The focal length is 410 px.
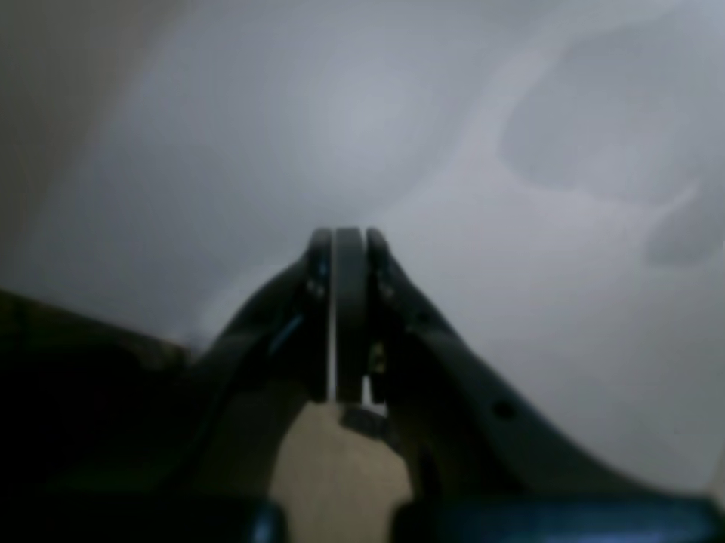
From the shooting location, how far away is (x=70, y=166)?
0.21 metres

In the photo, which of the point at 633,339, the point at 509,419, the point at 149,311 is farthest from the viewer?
the point at 149,311

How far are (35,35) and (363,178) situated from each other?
208 mm

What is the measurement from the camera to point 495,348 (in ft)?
0.53

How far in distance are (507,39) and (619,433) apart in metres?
0.16

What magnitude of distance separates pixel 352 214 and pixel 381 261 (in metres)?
0.08

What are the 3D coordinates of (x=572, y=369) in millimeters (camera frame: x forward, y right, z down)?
(157, 79, 37)

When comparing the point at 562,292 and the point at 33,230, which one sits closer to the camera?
the point at 562,292

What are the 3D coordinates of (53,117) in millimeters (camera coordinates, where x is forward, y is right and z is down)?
(214, -167, -84)

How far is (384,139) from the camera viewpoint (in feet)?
0.57

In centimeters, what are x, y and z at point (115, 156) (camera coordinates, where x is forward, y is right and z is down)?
(20.5, -12.7, -5.9)

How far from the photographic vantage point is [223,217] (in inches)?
7.52

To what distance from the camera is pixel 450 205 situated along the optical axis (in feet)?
0.55

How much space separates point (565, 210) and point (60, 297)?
24.6 cm

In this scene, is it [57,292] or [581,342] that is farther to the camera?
[57,292]

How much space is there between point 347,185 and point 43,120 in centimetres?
17.7

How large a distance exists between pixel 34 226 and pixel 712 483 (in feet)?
1.07

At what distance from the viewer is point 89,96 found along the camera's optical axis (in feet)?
0.69

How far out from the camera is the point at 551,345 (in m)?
0.16

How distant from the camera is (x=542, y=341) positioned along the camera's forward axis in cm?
15.9

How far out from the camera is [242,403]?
6.7 centimetres

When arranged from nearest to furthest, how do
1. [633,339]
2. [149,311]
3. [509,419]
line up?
[509,419] < [633,339] < [149,311]

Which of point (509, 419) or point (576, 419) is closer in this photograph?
point (509, 419)
